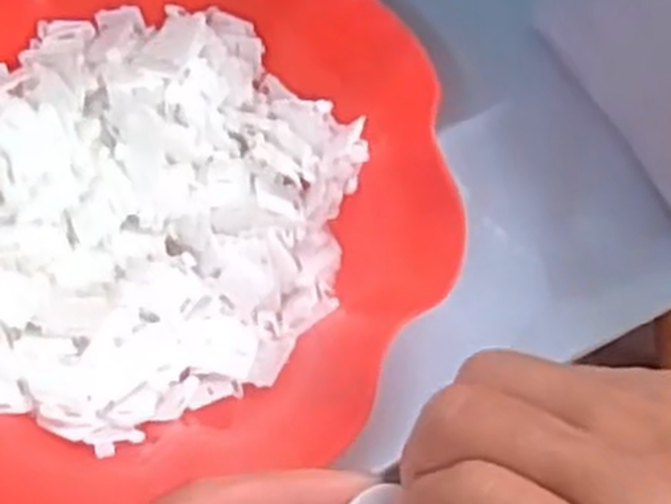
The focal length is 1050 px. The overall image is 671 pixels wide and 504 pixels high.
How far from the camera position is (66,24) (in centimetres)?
41.0

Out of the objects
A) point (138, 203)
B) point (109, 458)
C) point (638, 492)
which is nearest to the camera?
point (638, 492)

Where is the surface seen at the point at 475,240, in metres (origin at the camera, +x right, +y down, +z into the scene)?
(0.055, -0.005, 0.420)

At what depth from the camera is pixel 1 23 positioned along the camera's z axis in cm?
40.3

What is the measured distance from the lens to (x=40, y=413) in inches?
13.80

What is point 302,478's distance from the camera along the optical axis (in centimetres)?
25.7

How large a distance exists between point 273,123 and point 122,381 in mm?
112

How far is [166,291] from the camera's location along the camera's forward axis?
15.39 inches

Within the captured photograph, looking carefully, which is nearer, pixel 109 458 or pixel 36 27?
pixel 109 458

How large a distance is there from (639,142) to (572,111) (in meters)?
0.03

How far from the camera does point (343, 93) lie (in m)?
0.40

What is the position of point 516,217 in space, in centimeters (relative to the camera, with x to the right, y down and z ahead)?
(7.2, -1.4, 42.5)

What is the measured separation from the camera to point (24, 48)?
406mm

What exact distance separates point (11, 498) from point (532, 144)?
0.812ft

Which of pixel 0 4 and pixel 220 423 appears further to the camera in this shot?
pixel 0 4

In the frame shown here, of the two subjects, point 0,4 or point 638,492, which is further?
point 0,4

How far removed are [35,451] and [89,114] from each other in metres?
0.13

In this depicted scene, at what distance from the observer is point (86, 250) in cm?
38.4

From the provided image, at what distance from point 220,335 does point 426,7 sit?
176 mm

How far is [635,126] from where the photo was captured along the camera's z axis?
41.8 centimetres

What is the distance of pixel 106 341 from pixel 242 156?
0.09 m

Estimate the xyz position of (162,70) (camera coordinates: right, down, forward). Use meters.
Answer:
(-0.066, -0.069, 0.400)

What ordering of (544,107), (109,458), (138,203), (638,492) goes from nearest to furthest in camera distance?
(638,492) < (109,458) < (138,203) < (544,107)
